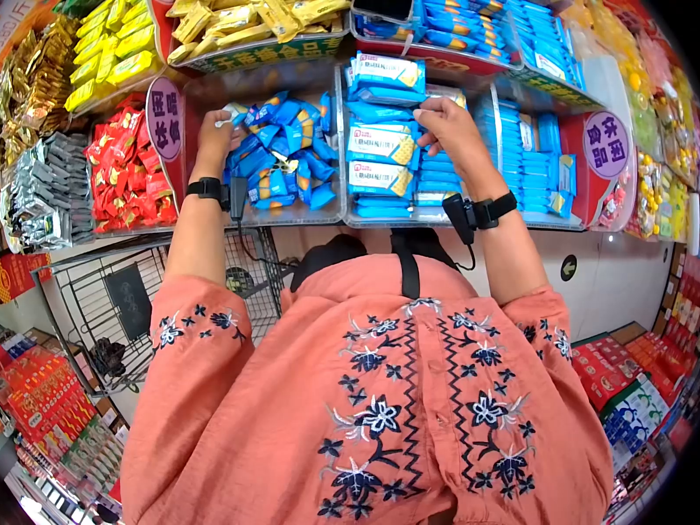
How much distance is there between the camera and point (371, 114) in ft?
1.220

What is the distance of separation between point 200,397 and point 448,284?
324mm

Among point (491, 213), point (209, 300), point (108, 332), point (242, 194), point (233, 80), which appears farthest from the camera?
point (108, 332)

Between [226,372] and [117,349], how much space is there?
2.968ft

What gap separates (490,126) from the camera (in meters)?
0.475

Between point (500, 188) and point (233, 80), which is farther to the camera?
point (233, 80)

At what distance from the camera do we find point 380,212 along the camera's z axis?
474mm

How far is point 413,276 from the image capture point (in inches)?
13.82

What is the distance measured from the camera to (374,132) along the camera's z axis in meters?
0.368

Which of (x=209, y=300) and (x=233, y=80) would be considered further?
(x=233, y=80)

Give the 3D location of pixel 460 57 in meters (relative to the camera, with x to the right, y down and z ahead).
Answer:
(0.207, -0.352, 0.340)

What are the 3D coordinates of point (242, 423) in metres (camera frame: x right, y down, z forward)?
(-0.067, 0.106, 0.143)

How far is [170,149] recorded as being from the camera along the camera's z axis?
13.81 inches

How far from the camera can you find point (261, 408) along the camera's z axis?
155 mm

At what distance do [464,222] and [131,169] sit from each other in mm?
569

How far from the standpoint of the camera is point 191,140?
420 mm

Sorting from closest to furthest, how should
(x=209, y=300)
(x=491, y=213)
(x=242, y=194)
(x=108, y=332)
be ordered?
(x=209, y=300), (x=491, y=213), (x=242, y=194), (x=108, y=332)

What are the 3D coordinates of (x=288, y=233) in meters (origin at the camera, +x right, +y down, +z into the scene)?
(-0.302, -0.145, 1.310)

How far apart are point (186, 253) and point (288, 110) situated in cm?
35.8

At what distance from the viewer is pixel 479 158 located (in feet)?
0.947

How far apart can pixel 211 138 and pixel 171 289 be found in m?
0.264

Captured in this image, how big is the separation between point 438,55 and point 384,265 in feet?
1.210

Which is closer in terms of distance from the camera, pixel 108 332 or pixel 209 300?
pixel 209 300
